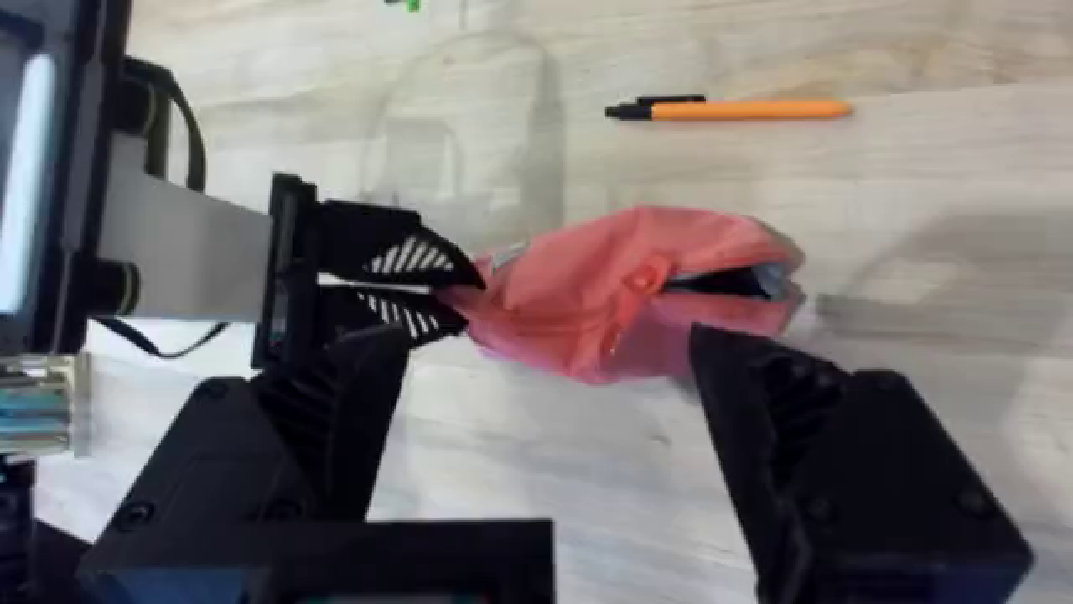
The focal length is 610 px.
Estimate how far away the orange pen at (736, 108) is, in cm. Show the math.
Real size ≈ 14.4 cm
Endpoints: (607, 108), (850, 108)
Apparent size = 850 − 607 = 243 px
Depth = focal length × real size ÷ apparent size = 610 × 14.4 ÷ 243 = 36.1 cm
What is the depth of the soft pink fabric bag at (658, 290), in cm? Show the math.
Real size ≈ 18.6 cm
Endpoints: (458, 311), (786, 277)
Apparent size = √((786 − 458)² + (311 − 277)²) = 330 px
Depth = focal length × real size ÷ apparent size = 610 × 18.6 ÷ 330 = 34.4 cm
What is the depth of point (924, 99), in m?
0.327
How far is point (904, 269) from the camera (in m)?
0.332
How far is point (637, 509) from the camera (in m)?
0.406
